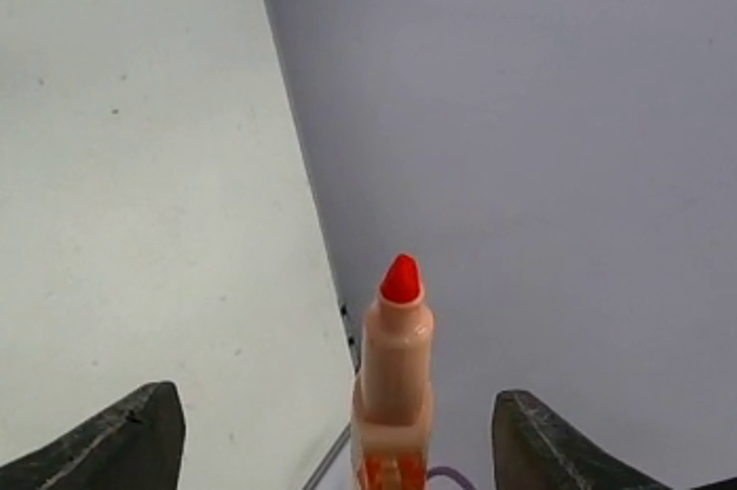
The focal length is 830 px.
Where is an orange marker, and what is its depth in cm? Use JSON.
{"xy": [391, 400], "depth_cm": 13.0}
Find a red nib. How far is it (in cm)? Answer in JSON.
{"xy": [402, 286], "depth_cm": 11.9}
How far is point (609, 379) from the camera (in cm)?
69.4
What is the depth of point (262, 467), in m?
0.568
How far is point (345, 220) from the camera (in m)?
0.710
